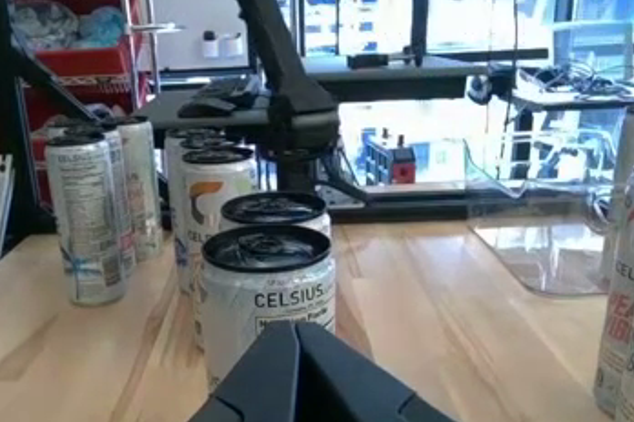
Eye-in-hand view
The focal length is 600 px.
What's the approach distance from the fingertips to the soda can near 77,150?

0.415 meters

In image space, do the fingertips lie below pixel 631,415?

no

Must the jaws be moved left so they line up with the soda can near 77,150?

yes

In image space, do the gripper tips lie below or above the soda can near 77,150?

below

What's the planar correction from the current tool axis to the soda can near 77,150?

left: 0.157 meters, then down: 0.046 meters

